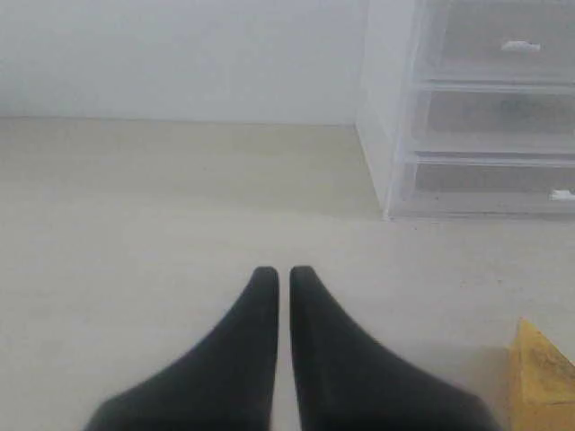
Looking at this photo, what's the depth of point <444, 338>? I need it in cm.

It's about 34.2 cm away.

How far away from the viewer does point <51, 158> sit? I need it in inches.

The depth is 22.5 in.

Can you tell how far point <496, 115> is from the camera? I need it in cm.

Approximately 41.8 cm.

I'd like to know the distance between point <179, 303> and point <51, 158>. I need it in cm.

32.6 cm or so.

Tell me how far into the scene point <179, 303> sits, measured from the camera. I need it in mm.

365 mm.

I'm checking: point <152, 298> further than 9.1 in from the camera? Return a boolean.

true

